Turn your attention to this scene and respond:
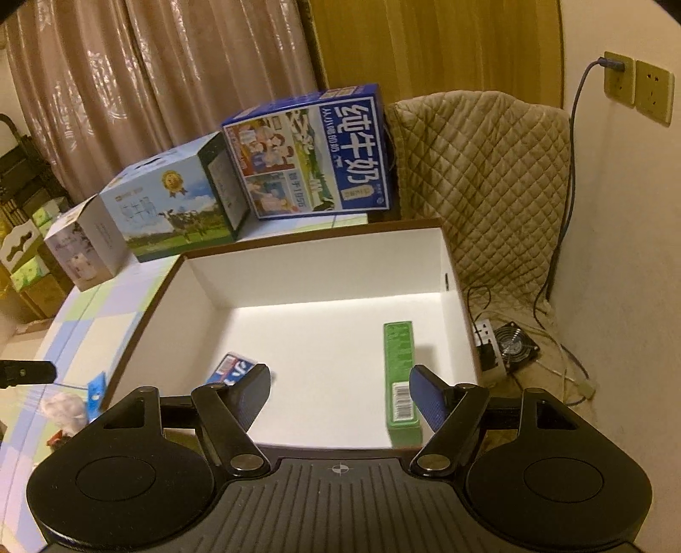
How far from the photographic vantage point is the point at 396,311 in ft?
1.34

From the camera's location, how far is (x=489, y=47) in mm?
420

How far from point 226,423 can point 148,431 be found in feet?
0.07

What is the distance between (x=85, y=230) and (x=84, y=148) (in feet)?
4.31

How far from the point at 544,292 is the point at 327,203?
1.970 feet

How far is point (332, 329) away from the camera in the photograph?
40.8cm

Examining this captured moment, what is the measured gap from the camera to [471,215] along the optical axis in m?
0.61

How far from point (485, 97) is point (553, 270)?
0.47m

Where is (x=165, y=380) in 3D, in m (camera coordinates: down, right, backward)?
(0.104, -0.213, -0.341)

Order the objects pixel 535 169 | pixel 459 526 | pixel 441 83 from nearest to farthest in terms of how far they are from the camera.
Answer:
pixel 459 526 < pixel 441 83 < pixel 535 169

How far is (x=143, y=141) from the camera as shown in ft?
4.21

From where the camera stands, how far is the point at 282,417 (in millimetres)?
333

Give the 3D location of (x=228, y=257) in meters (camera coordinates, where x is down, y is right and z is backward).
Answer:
(-0.049, -0.145, -0.399)

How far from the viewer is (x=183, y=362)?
38.1cm

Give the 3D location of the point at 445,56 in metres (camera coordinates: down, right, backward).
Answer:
(-0.445, 0.199, -0.447)

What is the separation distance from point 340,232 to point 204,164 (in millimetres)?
316

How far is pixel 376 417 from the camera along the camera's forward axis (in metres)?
0.32

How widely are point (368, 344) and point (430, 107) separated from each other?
16.91 inches

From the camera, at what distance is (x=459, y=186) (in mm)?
563

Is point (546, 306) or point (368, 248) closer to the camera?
point (368, 248)

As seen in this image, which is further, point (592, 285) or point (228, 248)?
point (592, 285)

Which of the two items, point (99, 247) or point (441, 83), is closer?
point (441, 83)

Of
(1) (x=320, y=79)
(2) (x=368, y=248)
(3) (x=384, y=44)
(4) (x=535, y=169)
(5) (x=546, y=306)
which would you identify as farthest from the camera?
(1) (x=320, y=79)
